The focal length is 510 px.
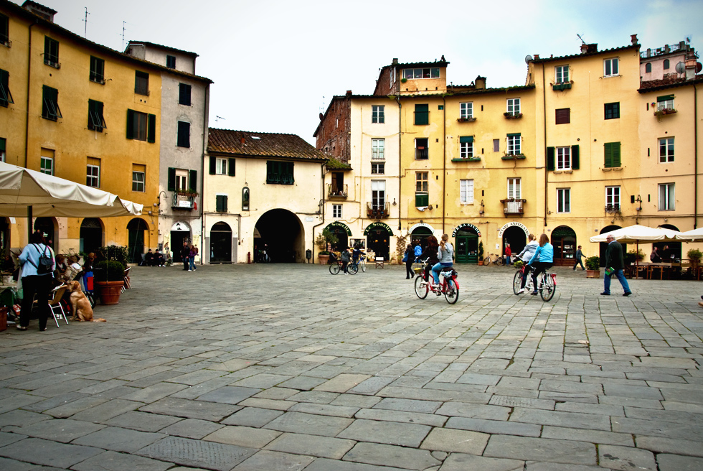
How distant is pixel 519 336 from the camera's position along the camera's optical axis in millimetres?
7586

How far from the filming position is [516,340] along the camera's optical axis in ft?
23.7

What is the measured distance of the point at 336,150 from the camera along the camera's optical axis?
42.0 m

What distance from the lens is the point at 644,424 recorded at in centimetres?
376

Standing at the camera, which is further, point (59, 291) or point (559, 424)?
point (59, 291)

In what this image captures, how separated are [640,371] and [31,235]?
9.00m

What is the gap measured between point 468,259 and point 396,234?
5.59 meters

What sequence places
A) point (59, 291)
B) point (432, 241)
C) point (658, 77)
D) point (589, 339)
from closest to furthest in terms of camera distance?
point (589, 339)
point (59, 291)
point (432, 241)
point (658, 77)

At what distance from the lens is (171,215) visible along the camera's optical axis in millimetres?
33000

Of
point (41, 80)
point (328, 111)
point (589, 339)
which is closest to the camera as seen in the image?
point (589, 339)

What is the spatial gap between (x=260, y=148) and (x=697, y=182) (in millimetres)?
28887

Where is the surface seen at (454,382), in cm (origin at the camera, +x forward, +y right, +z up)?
(503, 102, -145)

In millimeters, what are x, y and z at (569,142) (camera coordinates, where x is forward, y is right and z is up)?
(34969, 14951, 6379)

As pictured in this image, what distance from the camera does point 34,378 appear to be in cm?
521

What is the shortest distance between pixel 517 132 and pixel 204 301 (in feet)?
97.9

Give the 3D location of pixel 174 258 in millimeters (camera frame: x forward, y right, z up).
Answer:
(33469, -11622, -1532)

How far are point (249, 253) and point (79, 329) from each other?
28117mm

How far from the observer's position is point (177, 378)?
5.18 m

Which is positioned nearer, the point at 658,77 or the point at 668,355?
the point at 668,355

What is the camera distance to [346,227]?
38.4 meters

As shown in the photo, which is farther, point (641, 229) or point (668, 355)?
point (641, 229)

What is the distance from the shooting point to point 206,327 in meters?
8.43

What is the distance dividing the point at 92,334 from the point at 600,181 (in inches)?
1331
